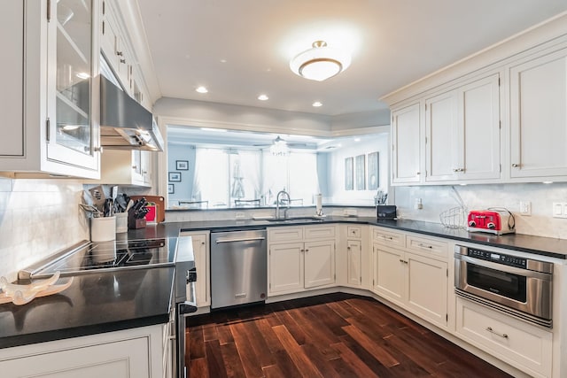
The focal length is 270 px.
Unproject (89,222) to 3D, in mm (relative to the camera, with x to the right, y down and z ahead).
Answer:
(-1451, 252, 2057)

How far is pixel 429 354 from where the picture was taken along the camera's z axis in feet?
7.01

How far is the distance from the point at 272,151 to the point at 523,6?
3571mm

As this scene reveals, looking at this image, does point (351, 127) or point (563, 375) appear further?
point (351, 127)

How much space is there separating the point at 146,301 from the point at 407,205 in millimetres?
3209

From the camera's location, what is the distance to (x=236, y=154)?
6.56 meters

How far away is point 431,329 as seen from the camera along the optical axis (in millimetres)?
2488

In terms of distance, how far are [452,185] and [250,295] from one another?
8.02ft

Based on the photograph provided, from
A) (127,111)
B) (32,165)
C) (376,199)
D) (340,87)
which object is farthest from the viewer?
(376,199)

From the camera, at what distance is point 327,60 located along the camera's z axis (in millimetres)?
2049

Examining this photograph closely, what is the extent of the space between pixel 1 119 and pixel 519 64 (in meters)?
2.95

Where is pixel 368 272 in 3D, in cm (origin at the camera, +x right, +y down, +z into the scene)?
(102, 99, 326)

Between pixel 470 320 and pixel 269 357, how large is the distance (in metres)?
1.58

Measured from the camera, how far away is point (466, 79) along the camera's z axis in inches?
95.7

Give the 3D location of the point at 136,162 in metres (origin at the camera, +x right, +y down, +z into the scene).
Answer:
(-1.25, -0.23, 2.33)

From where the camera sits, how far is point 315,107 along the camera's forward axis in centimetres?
367

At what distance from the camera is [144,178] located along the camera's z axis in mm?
2715

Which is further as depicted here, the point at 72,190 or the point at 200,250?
the point at 200,250

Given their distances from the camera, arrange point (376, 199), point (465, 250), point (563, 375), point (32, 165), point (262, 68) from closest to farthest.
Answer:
point (32, 165), point (563, 375), point (465, 250), point (262, 68), point (376, 199)

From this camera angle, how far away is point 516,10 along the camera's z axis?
1701 mm

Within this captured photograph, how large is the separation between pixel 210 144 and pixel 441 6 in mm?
5309

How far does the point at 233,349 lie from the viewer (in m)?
2.23

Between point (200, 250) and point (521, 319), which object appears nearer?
point (521, 319)
